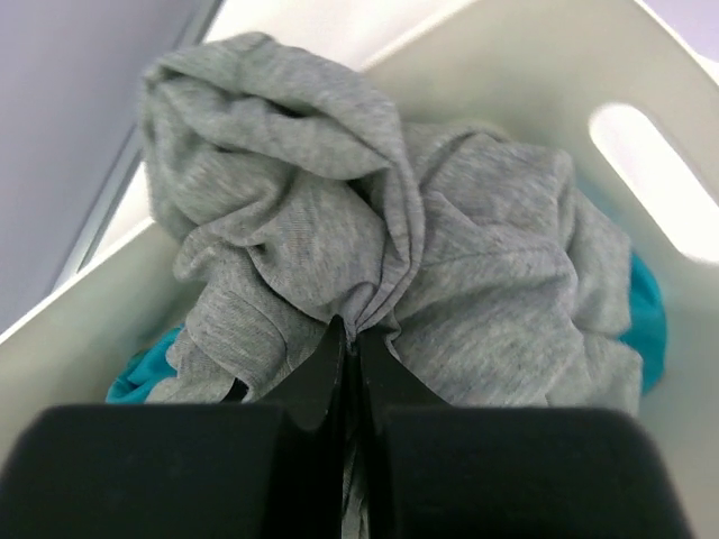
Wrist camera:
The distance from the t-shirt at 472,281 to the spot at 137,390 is 0.140 meters.
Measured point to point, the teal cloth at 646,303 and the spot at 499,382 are 0.141 meters apart.
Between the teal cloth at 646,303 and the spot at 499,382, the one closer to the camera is the spot at 499,382.
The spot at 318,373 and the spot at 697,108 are 0.170 meters apart.
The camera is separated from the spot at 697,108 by 0.161 meters.
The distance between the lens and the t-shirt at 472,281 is 0.133 meters.
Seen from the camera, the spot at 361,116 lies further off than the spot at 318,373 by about 0.026 meters.
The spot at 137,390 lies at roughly 0.177 meters from the camera.
